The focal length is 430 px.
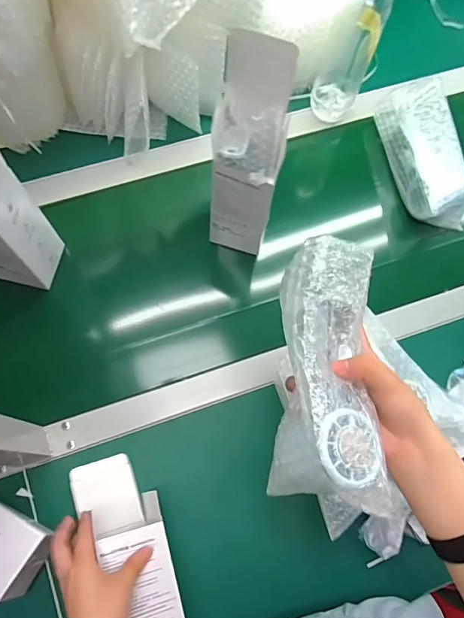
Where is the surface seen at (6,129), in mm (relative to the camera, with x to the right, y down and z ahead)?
(-306, -238, 622)

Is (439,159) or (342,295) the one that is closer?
(342,295)

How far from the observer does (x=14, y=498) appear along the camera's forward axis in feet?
1.596

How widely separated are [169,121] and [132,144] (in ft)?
0.275

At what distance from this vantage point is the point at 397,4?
0.885m

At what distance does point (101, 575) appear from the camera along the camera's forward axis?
365 millimetres

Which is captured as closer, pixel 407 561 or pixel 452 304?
pixel 407 561

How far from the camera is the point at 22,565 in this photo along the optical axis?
1.313ft

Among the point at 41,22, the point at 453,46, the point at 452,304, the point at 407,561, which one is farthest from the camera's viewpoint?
the point at 453,46

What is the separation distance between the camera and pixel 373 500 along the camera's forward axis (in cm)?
29.2

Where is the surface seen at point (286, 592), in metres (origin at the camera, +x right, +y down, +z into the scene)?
(0.068, 0.349, 0.491)

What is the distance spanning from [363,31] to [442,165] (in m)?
0.206

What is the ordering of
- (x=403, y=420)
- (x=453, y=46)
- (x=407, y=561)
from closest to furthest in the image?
(x=403, y=420) < (x=407, y=561) < (x=453, y=46)

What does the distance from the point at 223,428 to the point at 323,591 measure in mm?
230

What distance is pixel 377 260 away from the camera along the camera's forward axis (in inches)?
29.54

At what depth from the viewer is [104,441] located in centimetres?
50.6

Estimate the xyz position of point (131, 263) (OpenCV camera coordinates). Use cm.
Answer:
(-22.0, -9.2, 96.0)

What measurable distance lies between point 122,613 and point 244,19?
0.663 m

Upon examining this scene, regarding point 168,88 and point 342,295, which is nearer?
point 342,295

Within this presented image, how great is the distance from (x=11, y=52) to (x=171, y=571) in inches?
22.39

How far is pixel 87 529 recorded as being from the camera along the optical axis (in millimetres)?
414

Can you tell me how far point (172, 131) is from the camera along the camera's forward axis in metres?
0.689

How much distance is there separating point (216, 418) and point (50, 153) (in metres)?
0.457
